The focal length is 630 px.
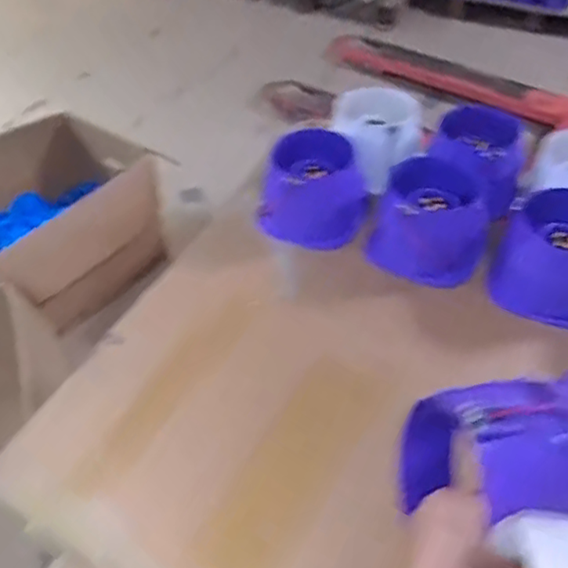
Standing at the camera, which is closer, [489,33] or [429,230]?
[429,230]

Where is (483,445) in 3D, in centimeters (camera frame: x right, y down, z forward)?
(10.6, 8.6, 33.3)

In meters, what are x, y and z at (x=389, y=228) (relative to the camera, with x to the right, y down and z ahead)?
(0.122, -0.064, 0.726)

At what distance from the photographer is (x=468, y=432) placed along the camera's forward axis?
333 millimetres

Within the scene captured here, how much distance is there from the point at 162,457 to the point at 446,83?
211.7cm

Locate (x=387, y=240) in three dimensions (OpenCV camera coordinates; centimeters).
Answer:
(12.2, -5.1, 74.1)

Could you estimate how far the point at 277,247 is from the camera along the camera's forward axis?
803 mm

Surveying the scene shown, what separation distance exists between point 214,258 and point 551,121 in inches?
65.26

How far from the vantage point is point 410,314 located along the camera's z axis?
0.71 meters

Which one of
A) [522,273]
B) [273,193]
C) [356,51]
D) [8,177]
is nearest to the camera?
[522,273]

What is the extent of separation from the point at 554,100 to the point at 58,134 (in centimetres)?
154.0

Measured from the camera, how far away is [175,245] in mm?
1926

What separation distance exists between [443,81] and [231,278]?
75.72 inches

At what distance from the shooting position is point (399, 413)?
1.996ft

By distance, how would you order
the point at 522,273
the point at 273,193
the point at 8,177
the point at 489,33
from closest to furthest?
the point at 522,273, the point at 273,193, the point at 8,177, the point at 489,33

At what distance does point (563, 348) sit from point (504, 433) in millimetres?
383

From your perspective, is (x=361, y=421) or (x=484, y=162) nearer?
(x=361, y=421)

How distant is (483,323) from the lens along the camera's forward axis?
70.7 centimetres

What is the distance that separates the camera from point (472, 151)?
0.76 m

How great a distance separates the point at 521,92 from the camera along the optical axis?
2.30 metres

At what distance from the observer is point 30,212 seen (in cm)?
188.0

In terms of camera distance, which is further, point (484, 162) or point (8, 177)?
point (8, 177)

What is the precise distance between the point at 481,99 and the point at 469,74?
13.4 centimetres
